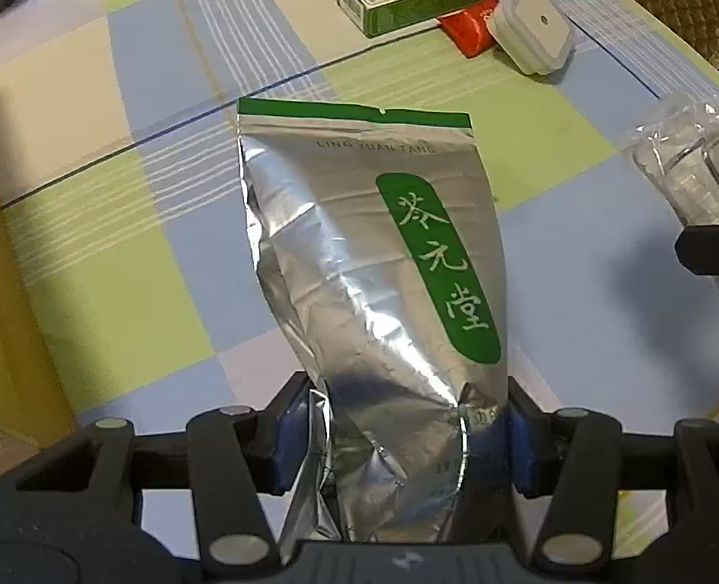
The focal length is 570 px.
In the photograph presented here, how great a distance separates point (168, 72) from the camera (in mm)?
398

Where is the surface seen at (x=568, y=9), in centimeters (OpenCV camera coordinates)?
(18.1, -24.8, 43.2)

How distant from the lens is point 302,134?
15.4cm

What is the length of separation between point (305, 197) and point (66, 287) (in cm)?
24.3

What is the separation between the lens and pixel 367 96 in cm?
38.2

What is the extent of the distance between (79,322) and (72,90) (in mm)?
208

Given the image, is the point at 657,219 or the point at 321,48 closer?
the point at 657,219

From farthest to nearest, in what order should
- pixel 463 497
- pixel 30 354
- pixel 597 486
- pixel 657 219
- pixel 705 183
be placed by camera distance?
pixel 657 219, pixel 30 354, pixel 705 183, pixel 463 497, pixel 597 486

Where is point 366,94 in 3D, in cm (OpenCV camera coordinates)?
(0.4, -13.8, 38.3)

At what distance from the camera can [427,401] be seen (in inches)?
4.72

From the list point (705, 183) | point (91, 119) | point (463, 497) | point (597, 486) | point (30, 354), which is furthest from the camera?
point (91, 119)

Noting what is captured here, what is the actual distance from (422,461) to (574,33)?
388 millimetres

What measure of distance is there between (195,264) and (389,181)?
0.664ft

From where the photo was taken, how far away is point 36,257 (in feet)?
1.07

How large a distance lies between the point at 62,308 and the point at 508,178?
11.37 inches

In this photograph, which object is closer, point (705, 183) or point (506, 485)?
point (506, 485)

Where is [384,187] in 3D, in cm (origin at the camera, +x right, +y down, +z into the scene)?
(0.7, -2.7, 14.9)

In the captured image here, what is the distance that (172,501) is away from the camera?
0.852 ft

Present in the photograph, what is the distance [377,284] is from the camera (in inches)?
5.14

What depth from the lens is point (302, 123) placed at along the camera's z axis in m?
0.16

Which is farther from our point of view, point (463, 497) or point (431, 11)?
point (431, 11)

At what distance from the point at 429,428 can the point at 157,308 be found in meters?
0.23

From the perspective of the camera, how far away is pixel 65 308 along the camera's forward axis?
1.020 ft
